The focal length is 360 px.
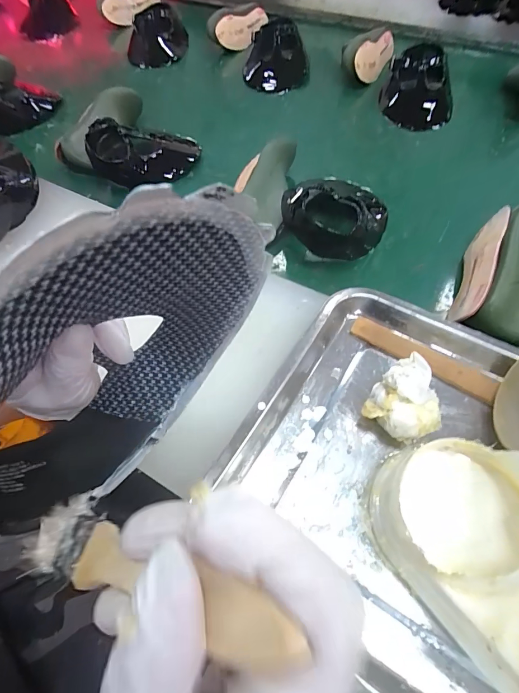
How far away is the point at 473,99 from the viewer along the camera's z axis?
886 millimetres

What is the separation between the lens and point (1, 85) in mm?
708

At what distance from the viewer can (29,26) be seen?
1101mm

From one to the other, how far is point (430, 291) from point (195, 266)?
1.261ft

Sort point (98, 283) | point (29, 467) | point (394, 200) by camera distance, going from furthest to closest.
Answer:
point (394, 200) > point (29, 467) > point (98, 283)

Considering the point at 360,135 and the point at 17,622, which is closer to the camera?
the point at 17,622

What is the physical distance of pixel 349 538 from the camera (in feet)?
0.867

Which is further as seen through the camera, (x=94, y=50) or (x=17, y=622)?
(x=94, y=50)

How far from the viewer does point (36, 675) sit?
0.254 metres

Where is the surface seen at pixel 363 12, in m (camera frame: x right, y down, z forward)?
(0.251, -0.808, 0.868)

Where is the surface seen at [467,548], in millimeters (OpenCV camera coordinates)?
(128, 124, 221)

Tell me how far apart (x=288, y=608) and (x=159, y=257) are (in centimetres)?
11.7

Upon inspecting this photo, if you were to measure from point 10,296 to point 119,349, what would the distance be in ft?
0.350

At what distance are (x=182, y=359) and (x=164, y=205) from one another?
13.9 cm

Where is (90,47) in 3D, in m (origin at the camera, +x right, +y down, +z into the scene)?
(-0.481, -0.853, 1.026)

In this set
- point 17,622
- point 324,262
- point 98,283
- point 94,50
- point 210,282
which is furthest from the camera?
point 94,50

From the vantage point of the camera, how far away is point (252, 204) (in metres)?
0.129

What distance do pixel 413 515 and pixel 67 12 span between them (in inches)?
56.79

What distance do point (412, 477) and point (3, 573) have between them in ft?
1.076

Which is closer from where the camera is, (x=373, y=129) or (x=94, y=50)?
(x=373, y=129)

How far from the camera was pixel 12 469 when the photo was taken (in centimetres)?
19.6

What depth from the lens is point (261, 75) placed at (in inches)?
29.07

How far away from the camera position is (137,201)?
10.4 cm
